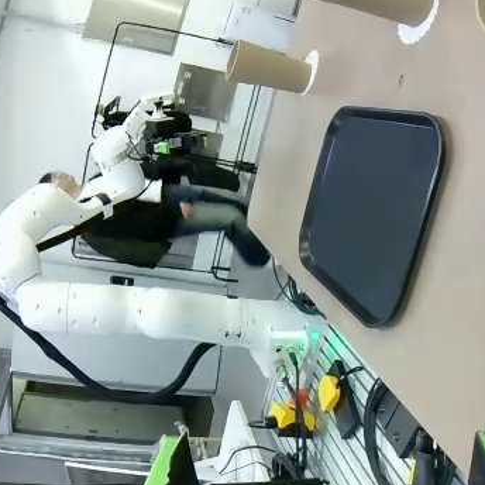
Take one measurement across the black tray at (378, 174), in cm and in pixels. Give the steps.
Real size ≈ 26.5 cm
Opposite edges: (344, 302), (395, 112)
Size in pixels = √((395 − 344)² + (302 − 112)²) = 197 px
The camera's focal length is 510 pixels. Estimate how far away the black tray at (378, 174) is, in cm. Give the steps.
Depth = focal length × real size ÷ size in pixels = 510 × 26.5 ÷ 197 = 68.6 cm
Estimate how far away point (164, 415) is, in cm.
510.0
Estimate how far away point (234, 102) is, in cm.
401.1
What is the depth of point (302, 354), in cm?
112.0
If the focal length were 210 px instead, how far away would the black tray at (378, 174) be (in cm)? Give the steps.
Depth = focal length × real size ÷ size in pixels = 210 × 26.5 ÷ 197 = 28.2 cm
